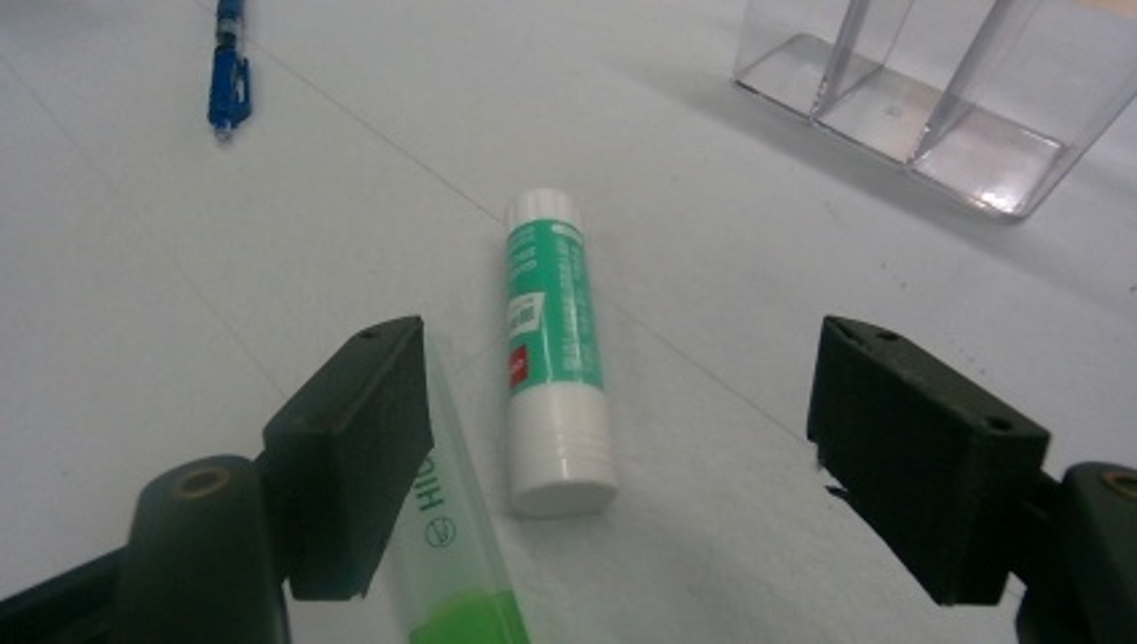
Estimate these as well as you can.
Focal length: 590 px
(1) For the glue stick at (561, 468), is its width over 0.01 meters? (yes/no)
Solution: Yes
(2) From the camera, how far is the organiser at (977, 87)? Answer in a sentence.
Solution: In camera coordinates, the organiser at (977, 87) has a depth of 18.5 centimeters.
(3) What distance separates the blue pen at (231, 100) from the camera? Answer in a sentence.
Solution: In camera coordinates, the blue pen at (231, 100) has a depth of 24.8 centimeters.
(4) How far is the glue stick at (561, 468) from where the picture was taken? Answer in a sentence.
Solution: Measured from the camera, the glue stick at (561, 468) is 13.2 centimeters away.
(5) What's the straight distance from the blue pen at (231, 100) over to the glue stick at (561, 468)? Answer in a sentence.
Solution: The straight-line distance between the blue pen at (231, 100) and the glue stick at (561, 468) is 22.3 centimeters.
